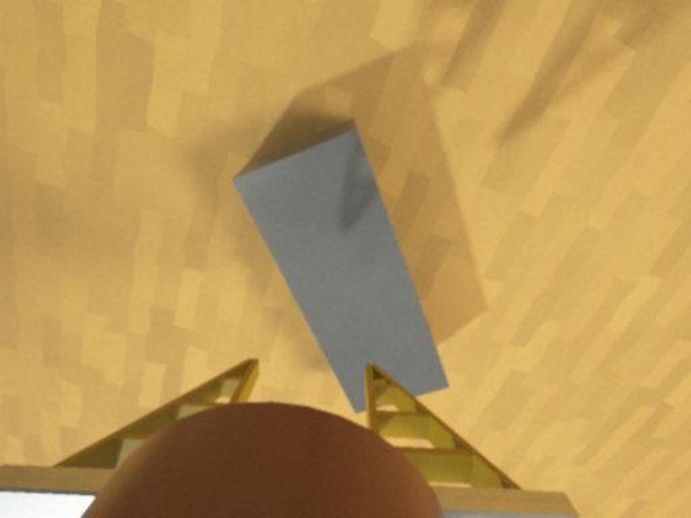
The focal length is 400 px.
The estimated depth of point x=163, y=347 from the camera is 20.4 cm.
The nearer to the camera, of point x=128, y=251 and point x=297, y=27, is point x=297, y=27.
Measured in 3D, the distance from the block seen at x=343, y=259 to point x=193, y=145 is 7.6 cm.
